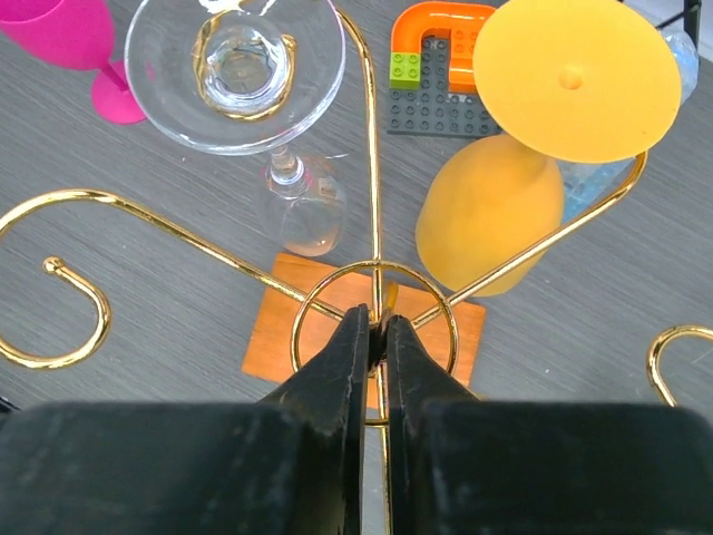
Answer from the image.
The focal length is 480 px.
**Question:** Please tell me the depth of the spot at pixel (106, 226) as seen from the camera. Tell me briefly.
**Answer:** Depth: 504 millimetres.

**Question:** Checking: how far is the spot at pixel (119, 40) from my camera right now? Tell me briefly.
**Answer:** Estimated at 541 millimetres.

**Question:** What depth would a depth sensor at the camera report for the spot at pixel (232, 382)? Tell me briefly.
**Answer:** 475 millimetres.

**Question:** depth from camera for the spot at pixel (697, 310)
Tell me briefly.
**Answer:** 480 millimetres from the camera.

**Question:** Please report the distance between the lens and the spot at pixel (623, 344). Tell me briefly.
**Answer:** Roughly 476 millimetres from the viewpoint.

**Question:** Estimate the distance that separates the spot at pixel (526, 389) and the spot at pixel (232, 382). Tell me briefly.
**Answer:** Estimated: 290 millimetres.

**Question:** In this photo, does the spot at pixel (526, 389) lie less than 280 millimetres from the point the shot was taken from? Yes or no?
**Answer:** No

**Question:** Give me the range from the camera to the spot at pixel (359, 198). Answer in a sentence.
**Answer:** It's roughly 507 millimetres from the lens.

